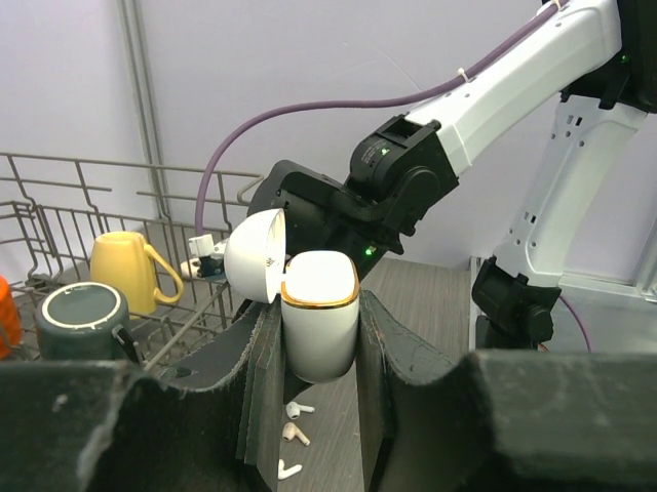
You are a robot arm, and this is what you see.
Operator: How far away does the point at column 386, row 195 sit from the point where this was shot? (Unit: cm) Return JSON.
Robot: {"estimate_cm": 31.3}
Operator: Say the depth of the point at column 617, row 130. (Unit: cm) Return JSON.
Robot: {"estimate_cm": 36.6}
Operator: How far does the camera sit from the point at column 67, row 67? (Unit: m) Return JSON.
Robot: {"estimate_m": 0.682}
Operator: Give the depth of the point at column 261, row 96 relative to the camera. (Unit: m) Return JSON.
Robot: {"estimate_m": 0.781}
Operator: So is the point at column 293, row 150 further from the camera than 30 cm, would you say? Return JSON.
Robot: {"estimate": true}
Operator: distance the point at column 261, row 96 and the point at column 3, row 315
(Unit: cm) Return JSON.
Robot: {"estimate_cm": 54.8}
